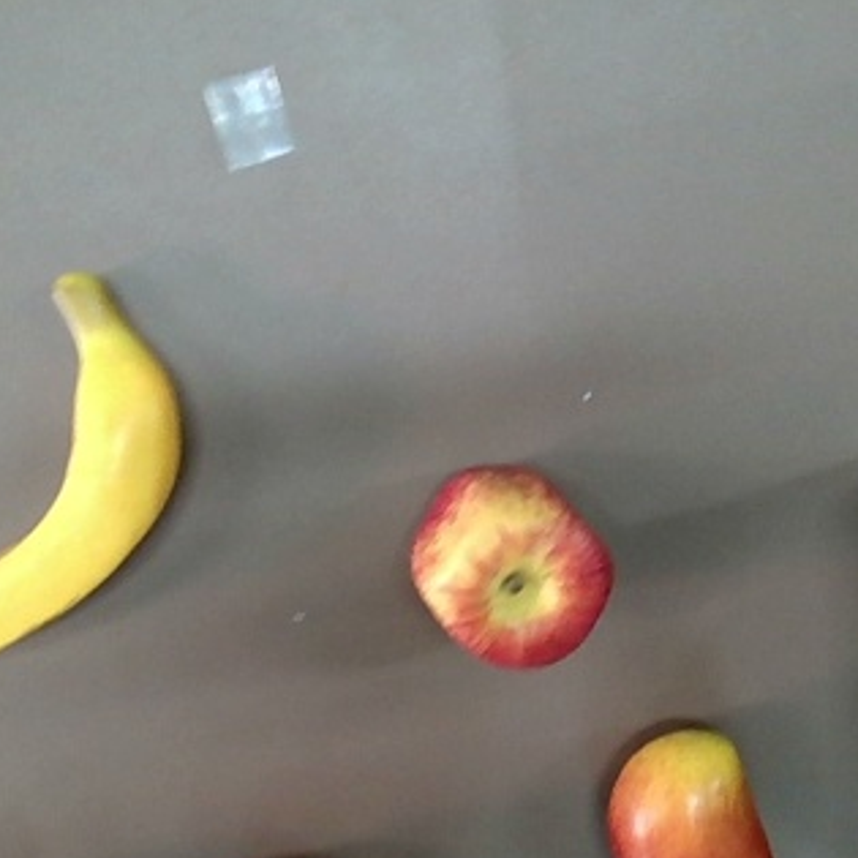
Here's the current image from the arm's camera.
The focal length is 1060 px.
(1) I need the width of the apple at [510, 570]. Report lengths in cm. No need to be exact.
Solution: 7
